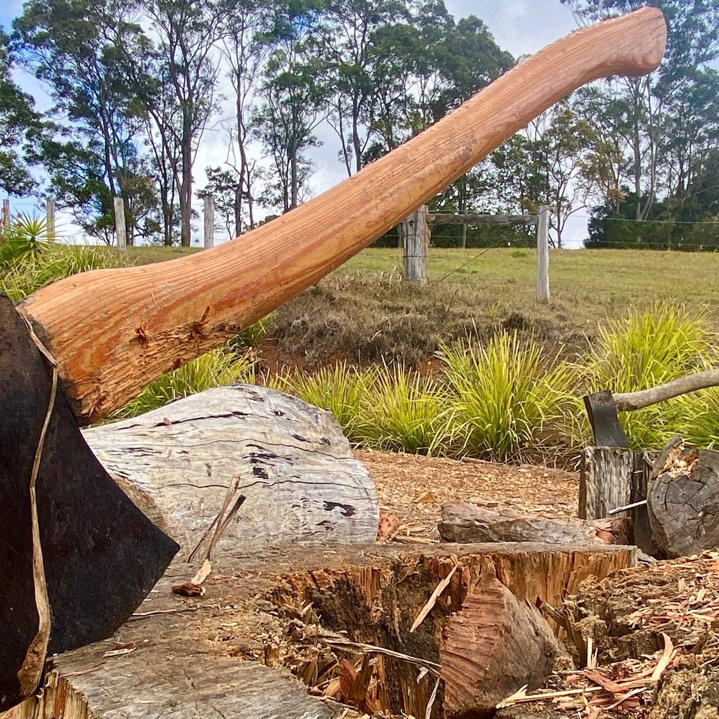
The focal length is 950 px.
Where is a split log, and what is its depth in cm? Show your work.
Pixel: (523, 528)
Endpoints: (437, 523), (624, 534)
Size in the image = √((624 - 437)² + (534 - 523)²) = 187 px
True size ≈ 42.9 cm
Depth = focal length × true size / size in the image = 950 × 42.9 / 187 = 217.9 cm
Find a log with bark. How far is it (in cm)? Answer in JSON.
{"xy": [712, 503], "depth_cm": 252.7}
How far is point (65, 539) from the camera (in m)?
1.158
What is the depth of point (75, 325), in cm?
118.2
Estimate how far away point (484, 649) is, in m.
1.223
